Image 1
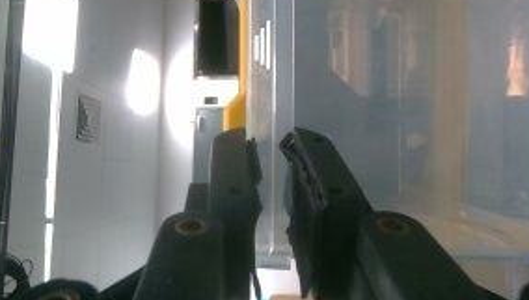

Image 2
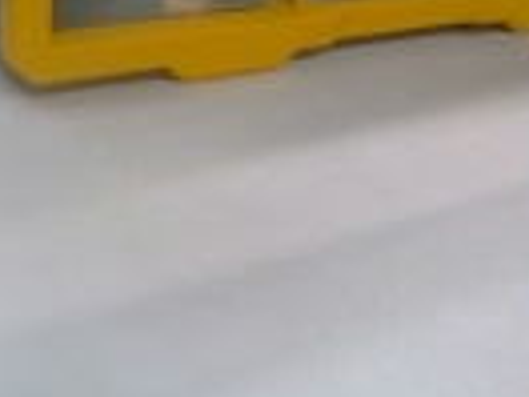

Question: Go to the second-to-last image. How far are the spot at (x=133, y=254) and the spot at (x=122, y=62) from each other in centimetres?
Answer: 177

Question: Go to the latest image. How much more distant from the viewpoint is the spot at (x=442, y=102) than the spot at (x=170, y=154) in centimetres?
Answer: 7

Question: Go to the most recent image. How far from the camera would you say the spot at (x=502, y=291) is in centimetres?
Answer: 29

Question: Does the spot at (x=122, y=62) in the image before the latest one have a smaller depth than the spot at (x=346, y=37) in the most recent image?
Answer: no

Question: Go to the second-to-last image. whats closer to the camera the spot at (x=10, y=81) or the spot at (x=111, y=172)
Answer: spot at (x=10, y=81)

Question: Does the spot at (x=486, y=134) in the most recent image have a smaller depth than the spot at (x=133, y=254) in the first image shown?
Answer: yes

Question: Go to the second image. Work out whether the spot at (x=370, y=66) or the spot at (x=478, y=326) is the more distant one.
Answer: spot at (x=370, y=66)

